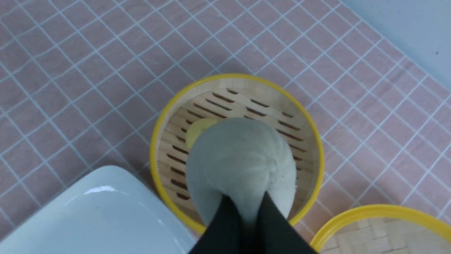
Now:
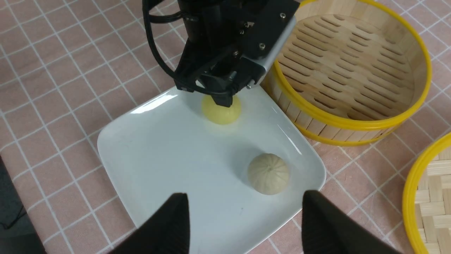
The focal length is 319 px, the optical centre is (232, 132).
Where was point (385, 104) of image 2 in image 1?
hidden
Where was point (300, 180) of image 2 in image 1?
out of view
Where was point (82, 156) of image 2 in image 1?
out of view
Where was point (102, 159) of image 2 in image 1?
out of view
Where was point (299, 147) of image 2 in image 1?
out of view
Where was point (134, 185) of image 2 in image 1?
out of view
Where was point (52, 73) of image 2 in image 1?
out of view
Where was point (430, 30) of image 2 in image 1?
[335, 83]
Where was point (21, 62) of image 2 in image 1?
out of view
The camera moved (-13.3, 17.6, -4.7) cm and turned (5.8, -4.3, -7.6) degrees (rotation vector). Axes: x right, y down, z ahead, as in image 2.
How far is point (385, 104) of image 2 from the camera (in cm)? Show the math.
Match in image 1: hidden, so can't triangulate
Depth: about 45.8 cm
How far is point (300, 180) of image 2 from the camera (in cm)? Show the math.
Match in image 1: out of view, so can't triangulate
Depth: about 42.5 cm
